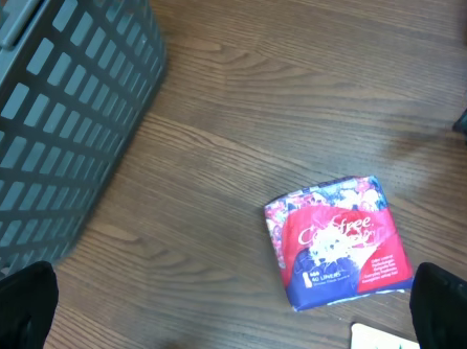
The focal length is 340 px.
Q: Align with the packet at [330, 224]: left or right?
A: Right
Q: In gripper-forward terms, how far away is the packet at [330, 224] from the tips?
A: 22.2 cm
